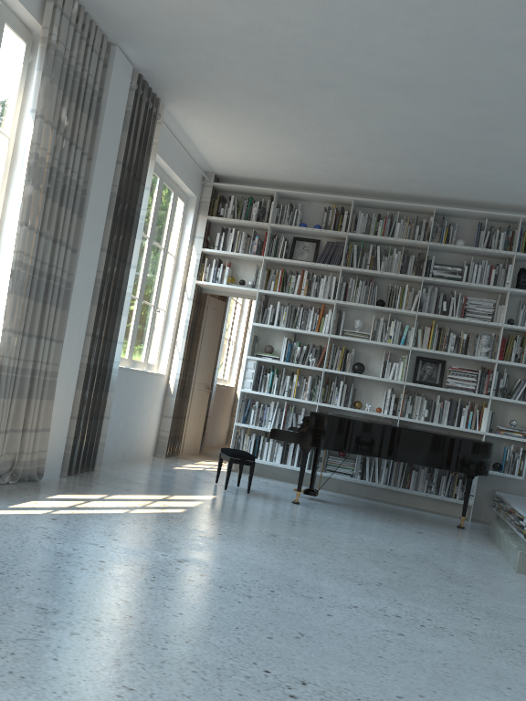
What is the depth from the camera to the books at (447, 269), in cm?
850.7
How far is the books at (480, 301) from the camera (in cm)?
839.2
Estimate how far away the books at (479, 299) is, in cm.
839.9
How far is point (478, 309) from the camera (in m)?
8.389
